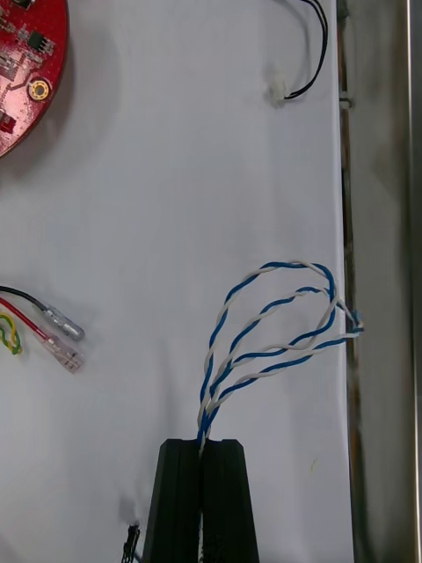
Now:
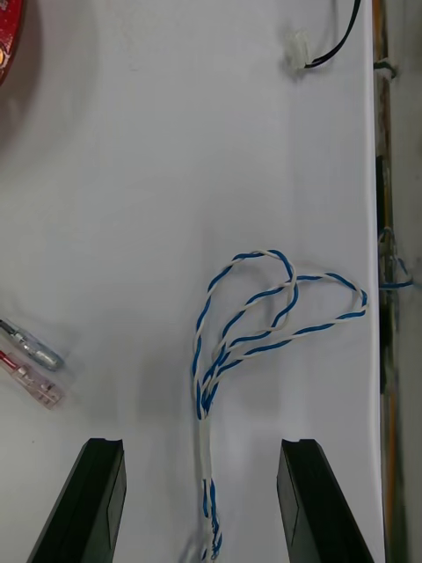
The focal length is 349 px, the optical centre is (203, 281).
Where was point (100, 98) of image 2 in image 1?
[120, 121]
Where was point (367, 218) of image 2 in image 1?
[334, 220]
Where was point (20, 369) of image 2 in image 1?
[50, 339]
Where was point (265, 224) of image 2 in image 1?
[251, 224]
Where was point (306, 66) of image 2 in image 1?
[285, 98]
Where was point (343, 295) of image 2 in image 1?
[314, 282]
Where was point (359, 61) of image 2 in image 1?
[327, 94]
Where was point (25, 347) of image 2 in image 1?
[55, 320]
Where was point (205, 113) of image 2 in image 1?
[203, 133]
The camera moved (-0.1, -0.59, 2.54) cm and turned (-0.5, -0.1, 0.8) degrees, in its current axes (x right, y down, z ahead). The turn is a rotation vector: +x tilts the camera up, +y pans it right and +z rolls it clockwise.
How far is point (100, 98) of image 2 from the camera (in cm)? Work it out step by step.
In image 1: (120, 121)
Lens distortion: small
Corrected for the turn = (120, 121) rotated by (0.5, 0.1, -0.8) degrees = (118, 119)
Parallax in y = 119 - 98 = 21 px
Pixels from centre = 119 - 281 = -162 px
Depth = (focal length · move down - pixels from centre · move ahead) / parallax = (349 · (-0.59) - (-162) · 2.54) / 21 = (-205.91 - (-411.48)) / 21 = 205.57 / 21 = 9.8 cm
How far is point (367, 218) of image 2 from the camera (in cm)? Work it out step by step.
In image 1: (334, 220)
Lens distortion: small
Corrected for the turn = (334, 220) rotated by (0.5, 0.1, -0.8) degrees = (334, 215)
Parallax in x = 334 - 367 = -33 px
Pixels from centre = 334 - 203 = 131 px
Depth = (focal length · move right - pixels from centre · move ahead) / parallax = (349 · (-0.1) - 131 · 2.54) / (-33) = (-34.9 - 332.74) / (-33) = -367.64 / (-33) = 11.1 cm
